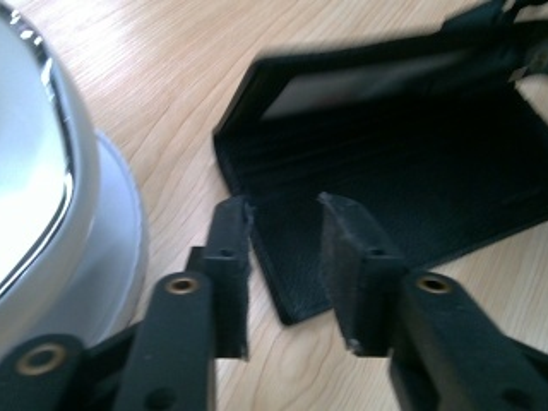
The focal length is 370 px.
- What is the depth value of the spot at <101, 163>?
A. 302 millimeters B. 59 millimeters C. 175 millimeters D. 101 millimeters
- C.
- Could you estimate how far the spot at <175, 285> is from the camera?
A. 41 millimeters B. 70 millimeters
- B.
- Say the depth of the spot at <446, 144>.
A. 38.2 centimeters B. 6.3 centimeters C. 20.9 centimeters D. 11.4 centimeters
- C.
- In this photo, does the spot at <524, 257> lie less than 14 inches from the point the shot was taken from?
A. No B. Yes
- B.
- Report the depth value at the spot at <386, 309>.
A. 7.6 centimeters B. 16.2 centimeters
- A.
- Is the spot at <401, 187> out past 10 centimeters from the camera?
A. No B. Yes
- B.
